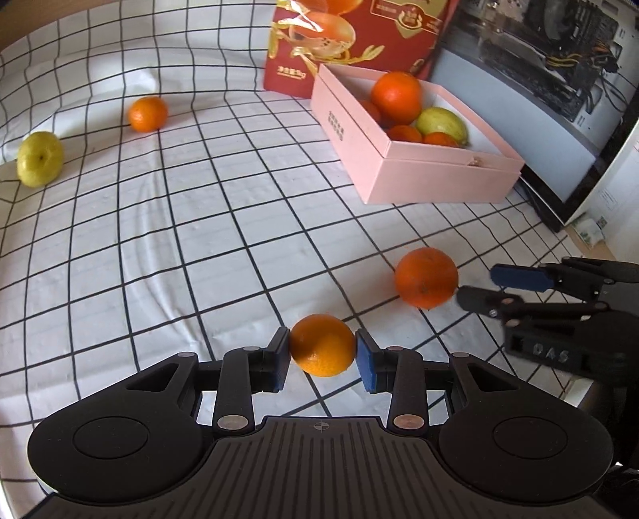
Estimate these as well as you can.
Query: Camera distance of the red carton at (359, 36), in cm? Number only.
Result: 30.2
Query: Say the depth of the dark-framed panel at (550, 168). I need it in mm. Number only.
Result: 291
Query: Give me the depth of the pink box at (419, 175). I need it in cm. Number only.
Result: 24.5
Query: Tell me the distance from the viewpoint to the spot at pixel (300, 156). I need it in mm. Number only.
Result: 287
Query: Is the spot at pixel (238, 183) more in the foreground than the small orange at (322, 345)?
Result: No
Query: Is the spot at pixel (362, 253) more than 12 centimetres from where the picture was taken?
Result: Yes
